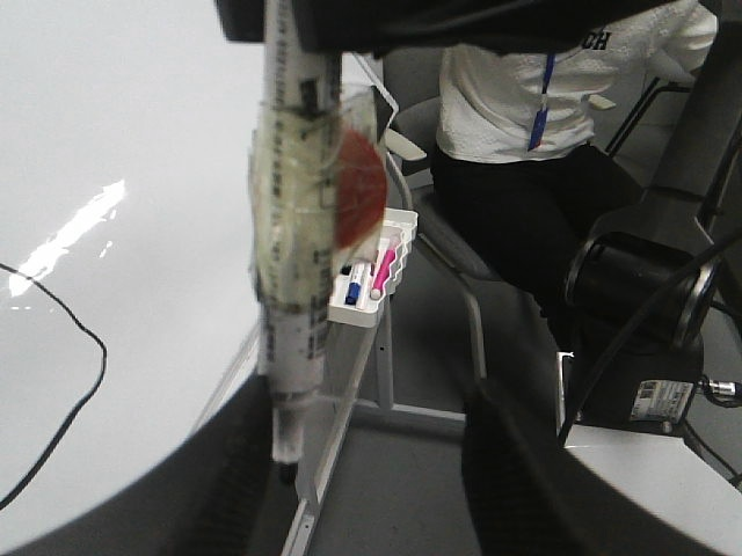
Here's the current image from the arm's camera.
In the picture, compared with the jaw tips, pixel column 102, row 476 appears lower.
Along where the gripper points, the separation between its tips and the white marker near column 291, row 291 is 0.8 cm.
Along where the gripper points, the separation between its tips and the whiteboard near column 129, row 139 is 35.4 cm.
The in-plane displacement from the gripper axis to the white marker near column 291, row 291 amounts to 1.6 cm to the left and 2.4 cm up.
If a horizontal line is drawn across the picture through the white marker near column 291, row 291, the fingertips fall below it.
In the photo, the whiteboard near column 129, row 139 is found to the left of the gripper.
